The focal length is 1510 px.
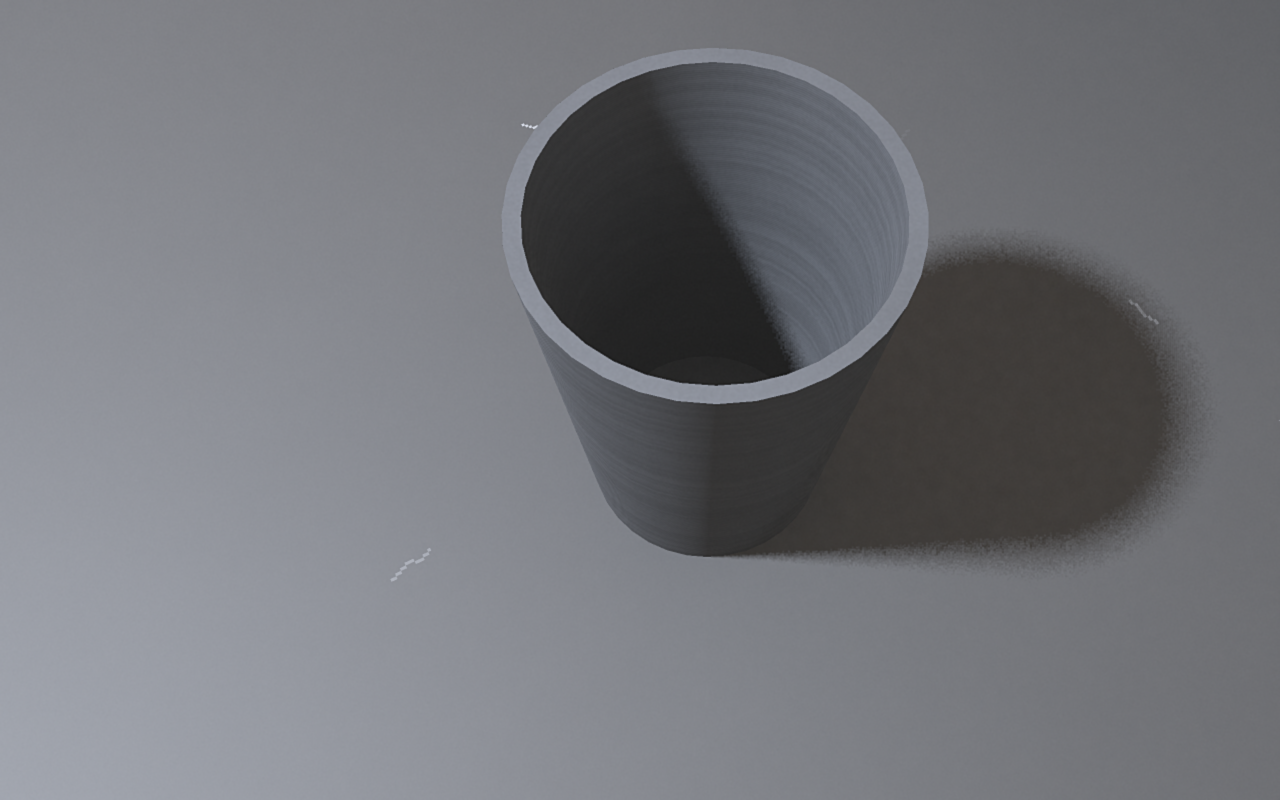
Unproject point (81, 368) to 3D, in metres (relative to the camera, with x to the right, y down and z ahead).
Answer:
(-0.120, -0.007, 0.325)

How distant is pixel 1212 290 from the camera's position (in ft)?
1.07

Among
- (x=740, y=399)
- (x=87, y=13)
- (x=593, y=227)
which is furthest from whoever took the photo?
(x=87, y=13)

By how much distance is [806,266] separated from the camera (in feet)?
0.92

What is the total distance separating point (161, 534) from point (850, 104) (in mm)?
164

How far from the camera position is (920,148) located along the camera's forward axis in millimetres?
347

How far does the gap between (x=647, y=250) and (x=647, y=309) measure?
1.8 cm

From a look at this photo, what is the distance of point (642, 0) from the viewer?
36.9cm

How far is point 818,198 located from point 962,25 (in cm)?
12.1

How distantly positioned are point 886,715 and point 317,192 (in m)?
0.17

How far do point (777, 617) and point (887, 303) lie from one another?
0.09 metres

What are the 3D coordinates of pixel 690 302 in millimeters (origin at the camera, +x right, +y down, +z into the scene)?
(10, -20, 303)

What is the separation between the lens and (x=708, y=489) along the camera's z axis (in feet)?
0.85

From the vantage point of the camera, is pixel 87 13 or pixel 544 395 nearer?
pixel 544 395

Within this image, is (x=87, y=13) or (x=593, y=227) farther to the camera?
(x=87, y=13)

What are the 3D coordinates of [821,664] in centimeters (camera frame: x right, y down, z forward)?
(3.5, 5.1, 29.1)

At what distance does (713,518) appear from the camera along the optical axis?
0.28 metres

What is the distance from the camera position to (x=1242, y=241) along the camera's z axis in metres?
0.33

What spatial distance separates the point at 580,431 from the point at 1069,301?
122 mm

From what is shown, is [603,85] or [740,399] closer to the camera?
[740,399]

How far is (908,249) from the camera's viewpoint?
232mm

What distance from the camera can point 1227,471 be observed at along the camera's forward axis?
1.010 feet

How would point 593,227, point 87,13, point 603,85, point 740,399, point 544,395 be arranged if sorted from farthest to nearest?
point 87,13 → point 544,395 → point 593,227 → point 603,85 → point 740,399
